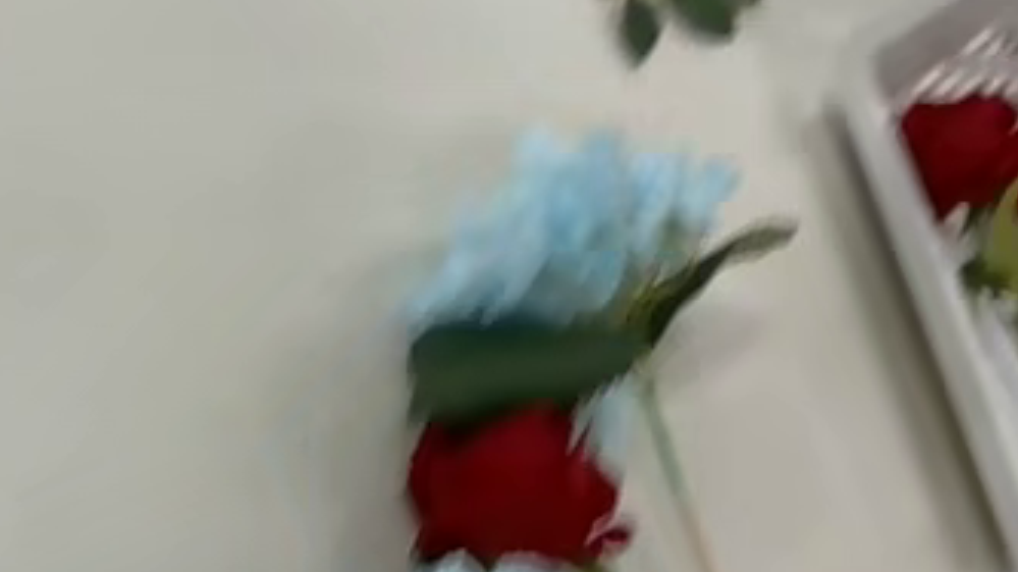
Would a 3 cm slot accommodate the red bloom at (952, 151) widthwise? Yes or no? no
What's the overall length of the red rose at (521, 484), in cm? I'd guess 7.8 cm.
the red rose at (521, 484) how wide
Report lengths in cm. About 5.1 cm.
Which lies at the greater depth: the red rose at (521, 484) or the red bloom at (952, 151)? The red bloom sits farther back.
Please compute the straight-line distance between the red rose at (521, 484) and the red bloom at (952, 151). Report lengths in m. Roughly 0.400 m.
